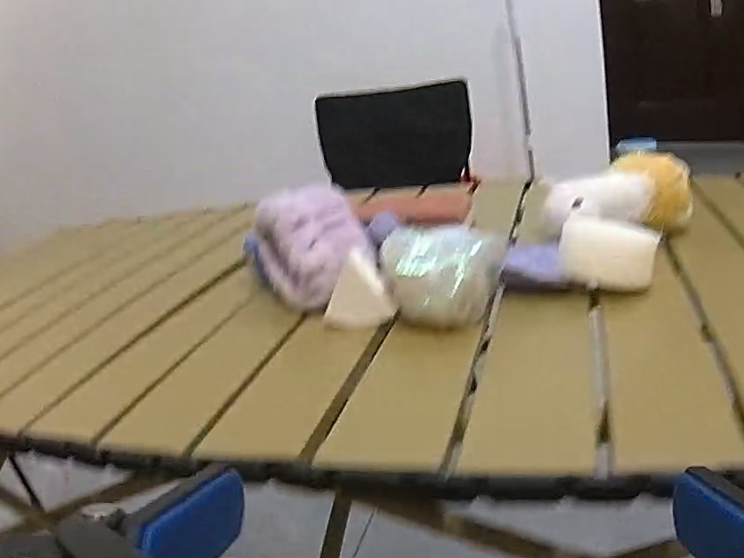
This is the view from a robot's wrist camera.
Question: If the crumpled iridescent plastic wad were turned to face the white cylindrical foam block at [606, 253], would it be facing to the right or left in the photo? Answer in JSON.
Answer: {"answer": "right"}

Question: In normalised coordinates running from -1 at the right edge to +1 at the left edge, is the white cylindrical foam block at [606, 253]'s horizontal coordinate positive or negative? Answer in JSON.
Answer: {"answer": "negative"}

